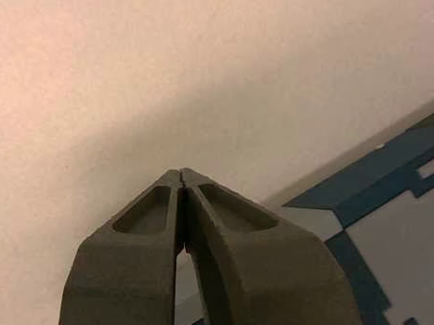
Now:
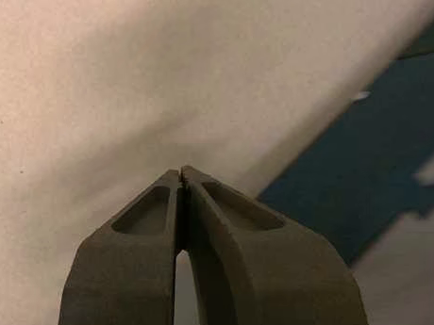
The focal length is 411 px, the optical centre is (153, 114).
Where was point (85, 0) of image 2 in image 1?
[132, 57]
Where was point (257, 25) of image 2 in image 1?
[250, 86]
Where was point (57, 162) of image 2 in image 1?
[97, 168]
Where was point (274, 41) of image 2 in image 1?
[261, 98]
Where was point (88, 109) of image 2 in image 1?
[125, 132]
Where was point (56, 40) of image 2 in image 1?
[108, 81]
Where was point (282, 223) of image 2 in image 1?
on the gripper
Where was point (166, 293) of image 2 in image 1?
on the gripper
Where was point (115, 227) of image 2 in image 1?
on the gripper
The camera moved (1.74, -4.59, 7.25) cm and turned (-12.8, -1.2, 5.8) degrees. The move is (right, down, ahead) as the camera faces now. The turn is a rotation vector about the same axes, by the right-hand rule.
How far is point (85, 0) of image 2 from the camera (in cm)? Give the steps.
Same point in image 1: (132, 57)
Lens distortion: small
Without the rotation = (132, 57) rotated by (12.8, 1.2, -5.8) degrees = (129, -39)
Parallax in x = 129 − 85 = 44 px
Pixels from centre = 129 − 153 = -24 px
Depth = (focal length × move right − pixels from centre × move ahead) / parallax = (411 × 1.74 − (-24) × 7.25) / 44 = (715.14 − (-174)) / 44 = 889.14 / 44 = 20.2 cm
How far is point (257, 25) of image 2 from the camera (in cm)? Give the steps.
Same point in image 1: (250, 86)
Lens distortion: small
Without the rotation = (250, 86) rotated by (12.8, 1.2, -5.8) degrees = (255, -20)
Parallax in y = -20 − 25 = -45 px
Pixels from centre = -20 − 114 = -134 px
Depth = (focal length × move down − pixels from centre × move ahead) / parallax = (411 × (-4.59) − (-134) × 7.25) / (-45) = (-1886.49 − (-971.5)) / (-45) = -914.99 / (-45) = 20.3 cm
